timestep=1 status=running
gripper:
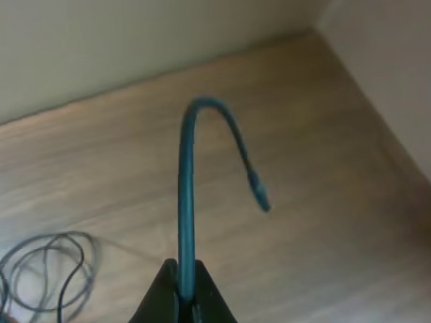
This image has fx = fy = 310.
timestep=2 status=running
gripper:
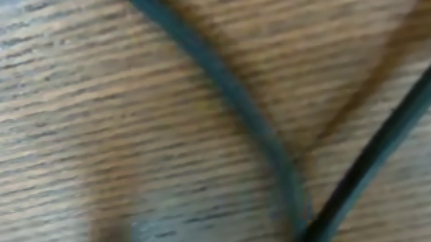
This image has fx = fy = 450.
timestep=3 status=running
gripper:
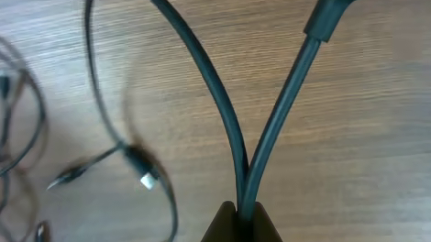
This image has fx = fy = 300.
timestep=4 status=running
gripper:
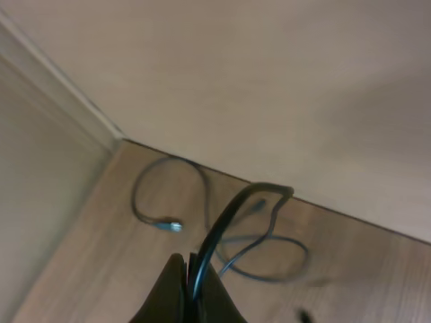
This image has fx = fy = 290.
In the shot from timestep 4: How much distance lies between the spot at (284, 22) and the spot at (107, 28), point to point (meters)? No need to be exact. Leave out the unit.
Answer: 0.17
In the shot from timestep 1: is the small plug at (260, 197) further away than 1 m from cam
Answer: Nope.
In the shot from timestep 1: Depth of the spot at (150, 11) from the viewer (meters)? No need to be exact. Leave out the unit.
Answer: 0.49
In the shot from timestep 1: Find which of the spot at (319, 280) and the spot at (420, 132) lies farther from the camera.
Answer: spot at (420, 132)
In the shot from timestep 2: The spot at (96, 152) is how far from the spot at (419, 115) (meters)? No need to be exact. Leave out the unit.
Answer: 0.06
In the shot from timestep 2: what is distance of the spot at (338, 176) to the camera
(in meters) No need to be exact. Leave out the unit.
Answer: 0.08
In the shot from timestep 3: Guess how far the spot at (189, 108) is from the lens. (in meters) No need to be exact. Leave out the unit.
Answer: 0.27
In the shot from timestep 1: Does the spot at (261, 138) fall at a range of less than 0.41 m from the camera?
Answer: Nope.
